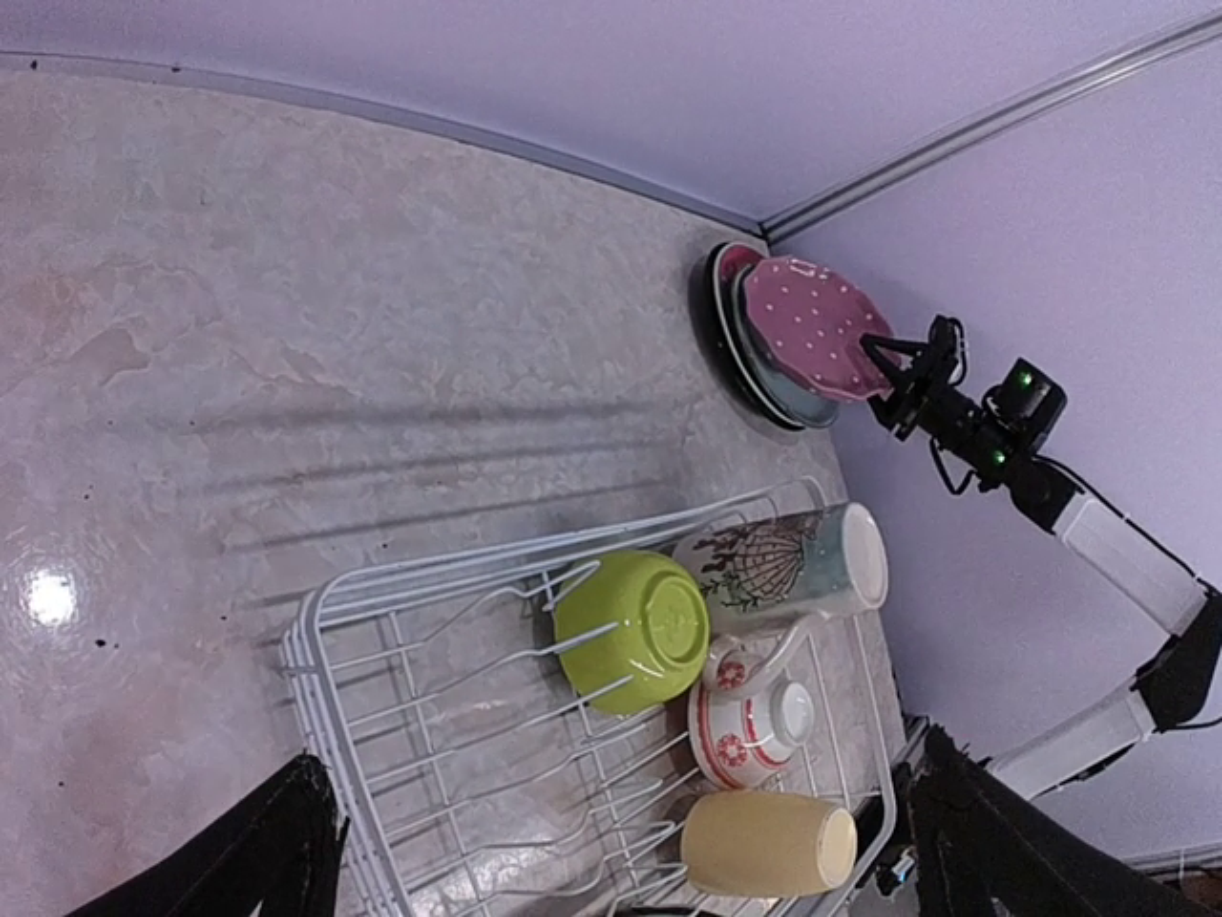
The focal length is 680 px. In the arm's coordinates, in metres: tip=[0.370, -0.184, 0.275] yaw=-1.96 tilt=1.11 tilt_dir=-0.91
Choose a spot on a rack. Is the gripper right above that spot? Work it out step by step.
Rack: pixel (499, 801)
Going straight down, the gripper lands at: (226, 740)
Offset right in the image ≈ 0.164 m
Offset up in the image ≈ -0.023 m
Image right, in the arm's axes = (cos(yaw), sin(yaw)) = (cos(-1.96), sin(-1.96)) = (-0.379, -0.925)
Image up, in the arm's axes = (-sin(yaw), cos(yaw)) = (0.925, -0.379)
Move = offset right × image right + offset up × image up = 0.164 × (-0.379, -0.925) + (-0.023) × (0.925, -0.379) = (-0.083, -0.143) m
New position = tip + move = (0.370, -0.184) + (-0.083, -0.143) = (0.287, -0.327) m
Distance to move = √((-0.083)² + (-0.143)²) = 0.165 m
Lined up (within 0.02 m)? 0.165 ≥ 0.02, so no
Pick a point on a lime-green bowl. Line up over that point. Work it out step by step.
Lime-green bowl: pixel (638, 591)
Going straight down, the gripper lands at: (226, 740)
Offset right in the image ≈ 0.211 m
Offset up in the image ≈ 0.103 m
Image right, in the arm's axes = (cos(yaw), sin(yaw)) = (cos(-1.96), sin(-1.96)) = (-0.379, -0.925)
Image up, in the arm's axes = (-sin(yaw), cos(yaw)) = (0.925, -0.379)
Move = offset right × image right + offset up × image up = 0.211 × (-0.379, -0.925) + 0.103 × (0.925, -0.379) = (0.015, -0.234) m
New position = tip + move = (0.370, -0.184) + (0.015, -0.234) = (0.385, -0.418) m
Distance to move = √(0.015² + (-0.234)²) = 0.234 m
Lined up already (within 0.02 m)? 0.234 ≥ 0.02, so no
